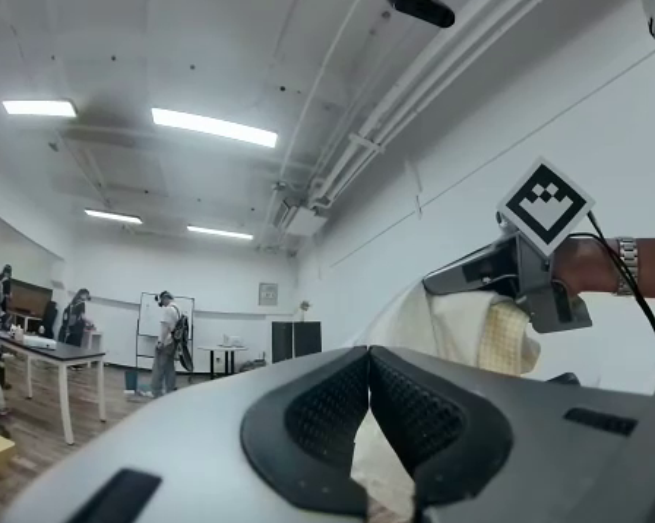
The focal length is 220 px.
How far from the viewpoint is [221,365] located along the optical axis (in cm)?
470.8

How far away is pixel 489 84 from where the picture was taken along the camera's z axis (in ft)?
3.71

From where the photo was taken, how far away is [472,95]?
1.29m

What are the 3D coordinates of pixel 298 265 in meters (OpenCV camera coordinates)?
(-0.745, 0.098, 5.803)

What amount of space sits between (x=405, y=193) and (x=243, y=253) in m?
4.59

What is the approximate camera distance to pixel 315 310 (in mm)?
4323

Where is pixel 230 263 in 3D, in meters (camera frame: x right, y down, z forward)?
(-2.403, 0.076, 5.388)

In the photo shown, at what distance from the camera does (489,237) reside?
1.21m

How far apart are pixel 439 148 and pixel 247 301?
5137 millimetres

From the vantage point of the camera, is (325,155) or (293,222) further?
(293,222)

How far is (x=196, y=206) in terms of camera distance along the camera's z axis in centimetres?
422.3

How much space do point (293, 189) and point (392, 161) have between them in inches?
70.57

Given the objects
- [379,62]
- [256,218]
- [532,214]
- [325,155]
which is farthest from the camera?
[256,218]

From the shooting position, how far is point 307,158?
3.22 metres

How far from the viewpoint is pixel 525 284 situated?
0.15m

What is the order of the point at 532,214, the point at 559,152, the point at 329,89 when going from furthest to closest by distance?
the point at 329,89 → the point at 559,152 → the point at 532,214

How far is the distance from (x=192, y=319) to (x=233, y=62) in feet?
16.28

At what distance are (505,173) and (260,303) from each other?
5451 mm

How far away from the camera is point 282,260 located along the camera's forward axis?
19.431 ft

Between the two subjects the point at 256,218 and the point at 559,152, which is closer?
the point at 559,152

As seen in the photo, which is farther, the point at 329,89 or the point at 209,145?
the point at 209,145

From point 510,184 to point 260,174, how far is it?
322.1 centimetres

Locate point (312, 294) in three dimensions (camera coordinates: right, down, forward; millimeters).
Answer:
(-318, 671, 4529)
